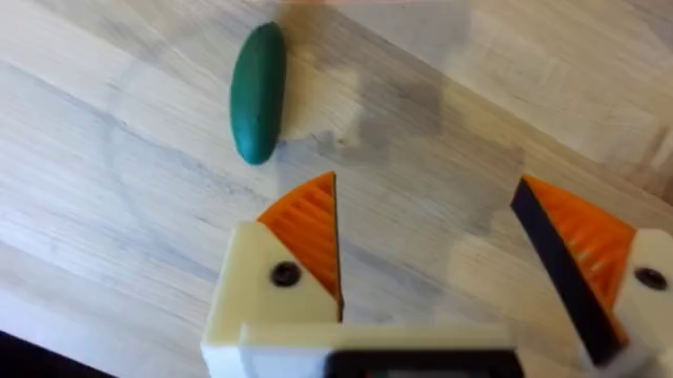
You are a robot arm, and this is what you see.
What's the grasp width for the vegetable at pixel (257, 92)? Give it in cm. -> My estimate is 3.7 centimetres.
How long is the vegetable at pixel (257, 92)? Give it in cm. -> Roughly 9.2 centimetres at its longest.
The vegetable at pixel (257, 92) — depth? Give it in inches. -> Somewhere near 10.0 inches.
